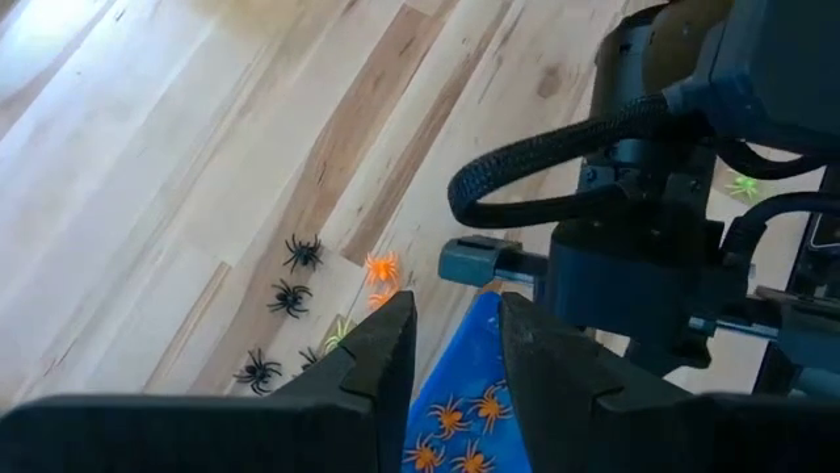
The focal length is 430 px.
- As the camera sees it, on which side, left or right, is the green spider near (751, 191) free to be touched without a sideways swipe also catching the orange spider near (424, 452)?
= right
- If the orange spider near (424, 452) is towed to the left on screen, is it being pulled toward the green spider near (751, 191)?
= no
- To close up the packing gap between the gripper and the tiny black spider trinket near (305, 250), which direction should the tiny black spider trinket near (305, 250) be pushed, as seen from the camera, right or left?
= right
